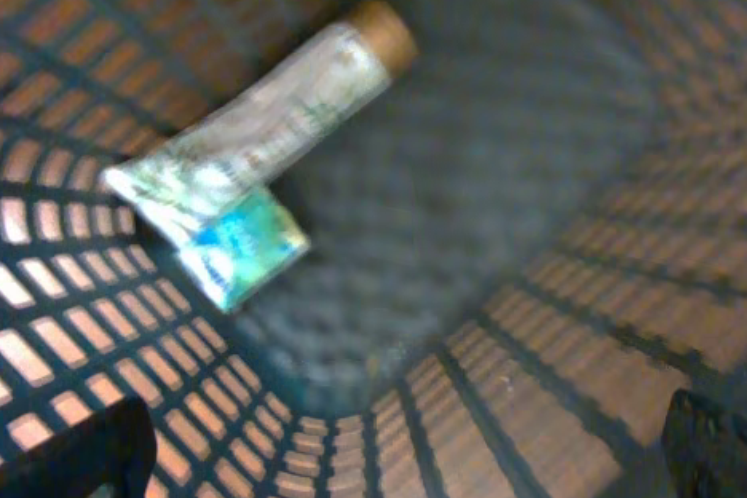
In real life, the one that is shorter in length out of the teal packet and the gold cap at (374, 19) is the gold cap.
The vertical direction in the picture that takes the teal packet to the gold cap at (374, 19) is up.
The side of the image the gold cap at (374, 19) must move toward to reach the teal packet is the left.
